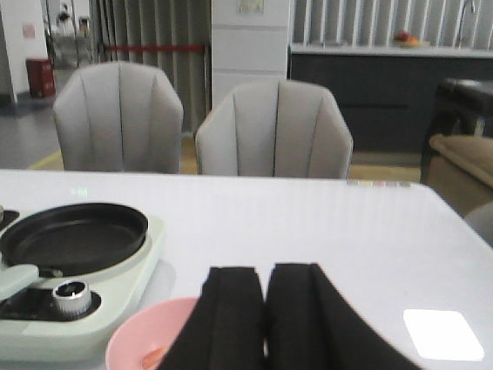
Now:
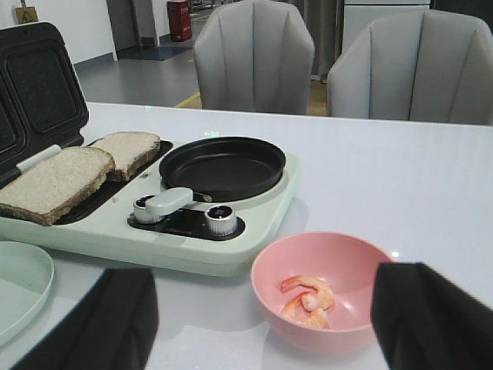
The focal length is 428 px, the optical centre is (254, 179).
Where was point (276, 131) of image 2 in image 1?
[144, 191]
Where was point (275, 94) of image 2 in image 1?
[146, 153]
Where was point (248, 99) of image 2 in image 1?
[117, 158]
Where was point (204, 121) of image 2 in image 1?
[62, 184]
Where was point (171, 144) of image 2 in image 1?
[17, 214]
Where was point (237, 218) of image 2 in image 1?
[91, 294]
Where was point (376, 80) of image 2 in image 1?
[242, 140]
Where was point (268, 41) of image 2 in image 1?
[136, 101]
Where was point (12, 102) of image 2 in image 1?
out of view
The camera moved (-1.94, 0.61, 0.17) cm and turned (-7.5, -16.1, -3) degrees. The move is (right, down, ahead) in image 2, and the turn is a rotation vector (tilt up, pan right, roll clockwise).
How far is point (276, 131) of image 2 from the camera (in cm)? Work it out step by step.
Same point in image 1: (144, 191)
Lens distortion: small
Without the rotation = (144, 191) rotated by (7.5, 16.1, 3) degrees = (267, 132)
Parallax in x = 267 - 276 = -9 px, too small to triangulate
Depth ~ 86.9 cm
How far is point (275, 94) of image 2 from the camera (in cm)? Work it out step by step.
Same point in image 1: (146, 153)
Lens distortion: small
Without the rotation = (146, 153) rotated by (7.5, 16.1, 3) degrees = (271, 95)
Parallax in x = 271 - 275 = -4 px, too small to triangulate
Depth ~ 185.9 cm
